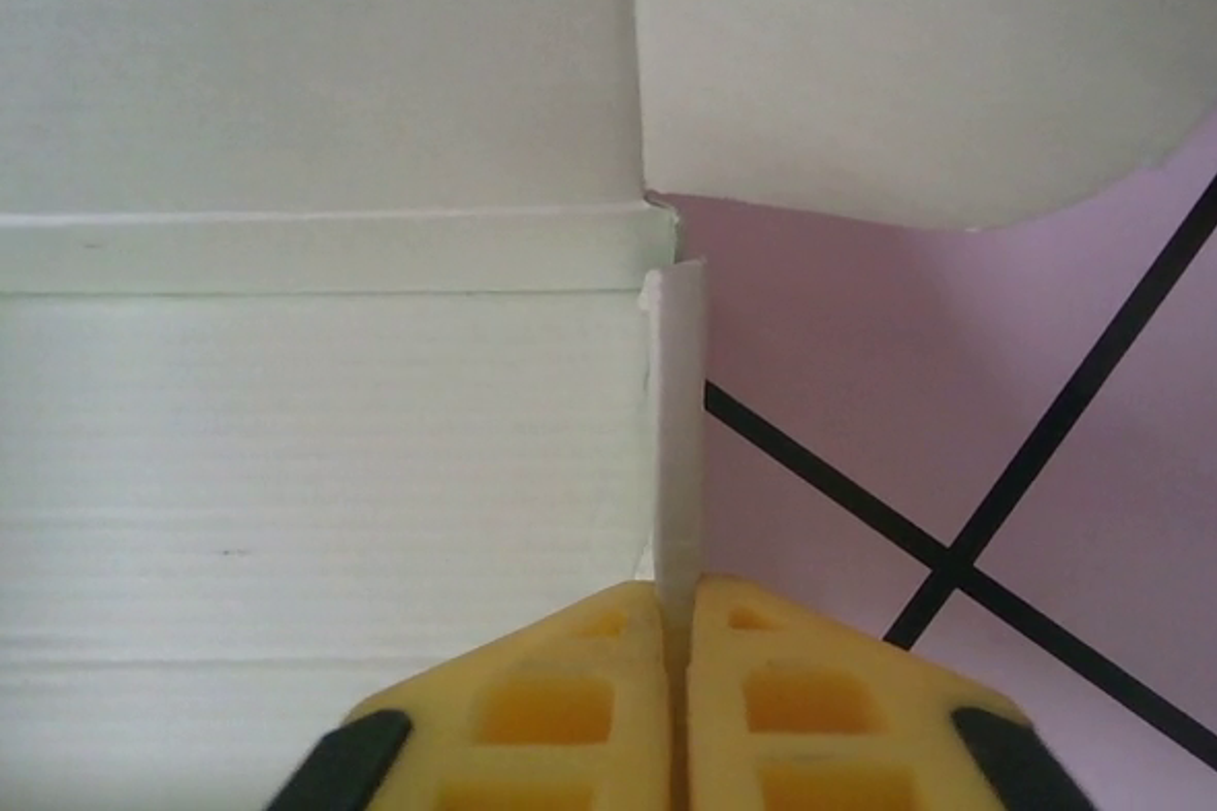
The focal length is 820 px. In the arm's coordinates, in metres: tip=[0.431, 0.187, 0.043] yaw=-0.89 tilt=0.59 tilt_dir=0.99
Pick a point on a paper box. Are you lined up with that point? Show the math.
Paper box: pixel (351, 310)
Spot straight below the gripper: (718, 567)
Error right in the picture ≈ -0.056 m
Error up in the picture ≈ 0.040 m
Picture right, in the arm's axes = (cos(yaw), sin(yaw)) = (cos(-0.89), sin(-0.89)) = (0.629, -0.777)
Picture up, in the arm's axes = (-sin(yaw), cos(yaw)) = (0.777, 0.629)
Move = error right × picture right + error up × picture up = -0.056 × (0.629, -0.777) + 0.040 × (0.777, 0.629) = (-0.004, 0.069) m
Target = tip + move = (0.431, 0.187) + (-0.004, 0.069) = (0.427, 0.256) m
Distance to move = √((-0.004)² + 0.069²) = 0.069 m
Lined up (within 0.02 m)? 0.069 ≥ 0.02, so no
